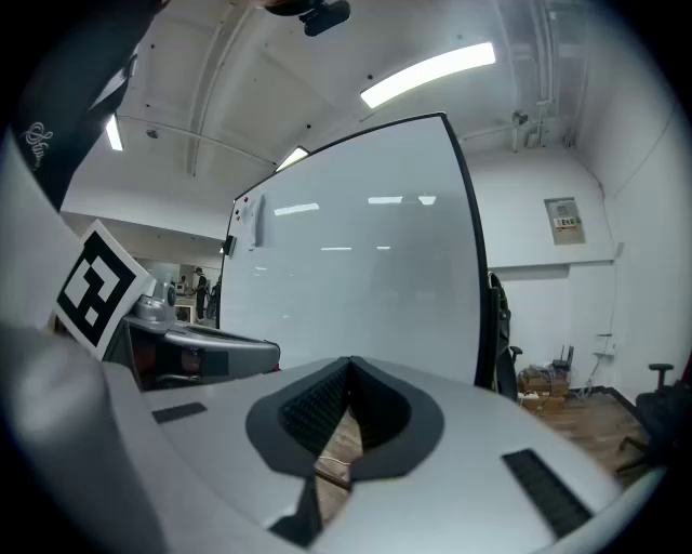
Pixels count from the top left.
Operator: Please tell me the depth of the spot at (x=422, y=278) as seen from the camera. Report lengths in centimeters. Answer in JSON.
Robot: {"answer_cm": 37.2}
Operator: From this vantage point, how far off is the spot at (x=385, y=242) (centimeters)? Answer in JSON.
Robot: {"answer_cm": 42.0}
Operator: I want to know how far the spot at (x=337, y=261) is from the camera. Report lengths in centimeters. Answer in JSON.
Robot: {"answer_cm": 47.9}
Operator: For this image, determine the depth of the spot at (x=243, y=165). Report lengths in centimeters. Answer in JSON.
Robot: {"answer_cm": 232.8}
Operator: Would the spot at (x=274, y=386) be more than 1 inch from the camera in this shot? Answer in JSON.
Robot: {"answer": true}
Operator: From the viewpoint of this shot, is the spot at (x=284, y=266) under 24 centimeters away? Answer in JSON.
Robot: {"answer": false}
